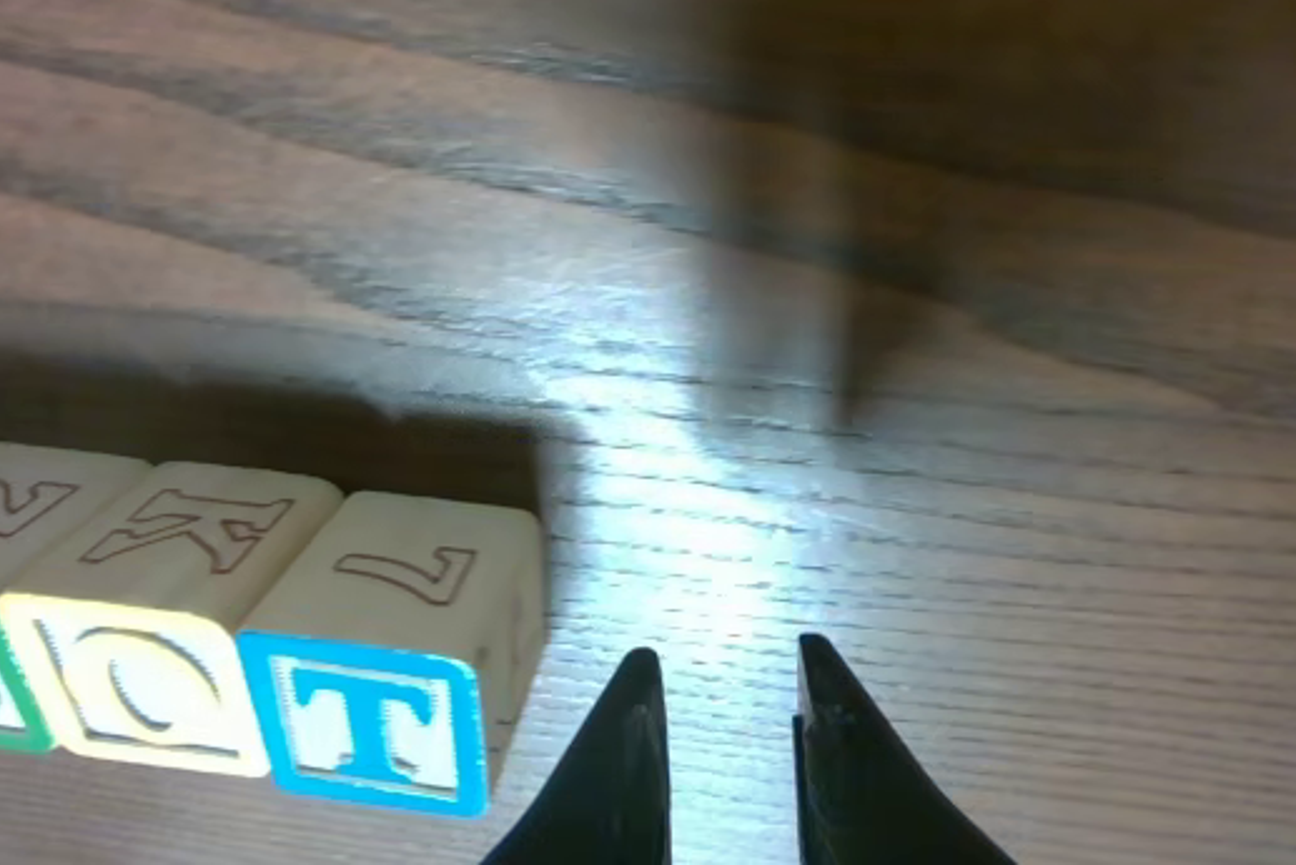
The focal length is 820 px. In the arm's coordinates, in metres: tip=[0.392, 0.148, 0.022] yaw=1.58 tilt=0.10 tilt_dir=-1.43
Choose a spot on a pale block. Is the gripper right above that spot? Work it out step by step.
Pale block: pixel (129, 602)
Spot straight below the gripper: (723, 554)
Offset right in the image ~ -0.069 m
Offset up in the image ~ 0.010 m, after correcting for the viewing angle (in raw pixels, the point is below the landing spot)
Image right, in the arm's axes = (cos(yaw), sin(yaw)) = (cos(1.58), sin(1.58)) = (-0.009, 1.000)
Image up, in the arm's axes = (-sin(yaw), cos(yaw)) = (-1.000, -0.009)
Move = offset right * image right + offset up * image up = -0.069 * (-0.009, 1.000) + 0.010 * (-1.000, -0.009) = (-0.009, -0.069) m
New position = tip + move = (0.392, 0.148) + (-0.009, -0.069) = (0.383, 0.079) m
Distance to move = sqrt((-0.009)**2 + (-0.069)**2) = 0.070 m
Lined up (within 0.02 m)? 0.070 >= 0.02, so no
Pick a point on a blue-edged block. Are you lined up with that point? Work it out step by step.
Blue-edged block: pixel (369, 710)
Spot straight below the gripper: (723, 554)
Offset right in the image ~ -0.042 m
Offset up in the image ~ -0.006 m
Image right, in the arm's axes = (cos(yaw), sin(yaw)) = (cos(1.58), sin(1.58)) = (-0.009, 1.000)
Image up, in the arm's axes = (-sin(yaw), cos(yaw)) = (-1.000, -0.009)
Move = offset right * image right + offset up * image up = -0.042 * (-0.009, 1.000) + (-0.006) * (-1.000, -0.009) = (0.006, -0.042) m
New position = tip + move = (0.392, 0.148) + (0.006, -0.042) = (0.398, 0.106) m
Distance to move = sqrt(0.006**2 + (-0.042)**2) = 0.042 m
Lined up (within 0.02 m)? 0.042 >= 0.02, so no
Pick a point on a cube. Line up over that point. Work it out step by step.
Cube: pixel (6, 497)
Spot straight below the gripper: (723, 554)
Offset right in the image ~ -0.100 m
Offset up in the image ~ 0.013 m
Image right, in the arm's axes = (cos(yaw), sin(yaw)) = (cos(1.58), sin(1.58)) = (-0.009, 1.000)
Image up, in the arm's axes = (-sin(yaw), cos(yaw)) = (-1.000, -0.009)
Move = offset right * image right + offset up * image up = -0.100 * (-0.009, 1.000) + 0.013 * (-1.000, -0.009) = (-0.012, -0.100) m
New position = tip + move = (0.392, 0.148) + (-0.012, -0.100) = (0.380, 0.048) m
Distance to move = sqrt((-0.012)**2 + (-0.100)**2) = 0.101 m
Already lined up (within 0.02 m)? 0.101 >= 0.02, so no
